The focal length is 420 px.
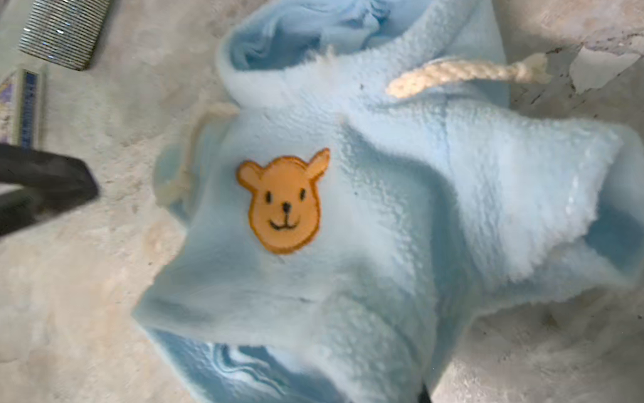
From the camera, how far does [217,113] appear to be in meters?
0.177

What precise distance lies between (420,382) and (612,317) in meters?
0.077

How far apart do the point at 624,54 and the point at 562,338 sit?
8.8 cm

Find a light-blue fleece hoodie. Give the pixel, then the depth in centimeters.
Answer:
(419, 186), 10.9 centimeters

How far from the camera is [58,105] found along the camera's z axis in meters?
0.360

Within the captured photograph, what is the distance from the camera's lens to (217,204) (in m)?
0.164

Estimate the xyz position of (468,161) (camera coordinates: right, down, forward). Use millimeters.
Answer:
(39, -10, 107)

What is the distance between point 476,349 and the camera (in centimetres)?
14.2

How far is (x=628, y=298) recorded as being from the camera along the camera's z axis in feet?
0.381

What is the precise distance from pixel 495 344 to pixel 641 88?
0.298 feet

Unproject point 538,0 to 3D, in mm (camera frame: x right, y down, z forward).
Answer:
(81, -70, 141)

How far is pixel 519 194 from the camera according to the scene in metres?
0.099

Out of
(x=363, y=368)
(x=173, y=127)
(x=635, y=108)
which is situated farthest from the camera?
(x=173, y=127)

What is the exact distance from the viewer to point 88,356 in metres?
0.277

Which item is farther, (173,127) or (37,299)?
(37,299)

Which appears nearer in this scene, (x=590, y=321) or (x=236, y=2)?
(x=590, y=321)

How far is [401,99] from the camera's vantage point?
12.2 centimetres

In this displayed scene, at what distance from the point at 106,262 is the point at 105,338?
0.135ft
